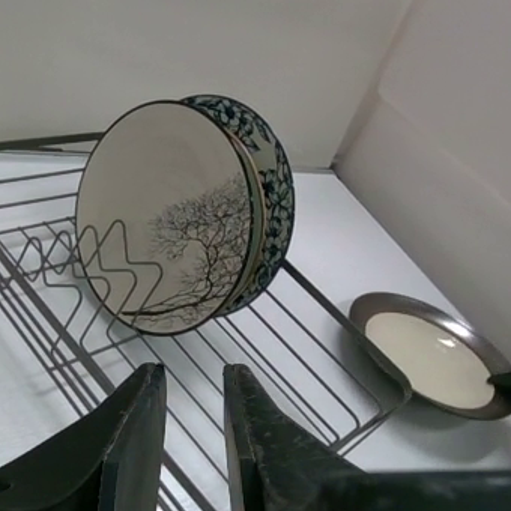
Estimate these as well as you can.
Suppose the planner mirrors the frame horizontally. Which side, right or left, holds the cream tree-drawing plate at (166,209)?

right

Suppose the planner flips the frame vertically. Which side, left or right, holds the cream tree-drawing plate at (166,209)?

left

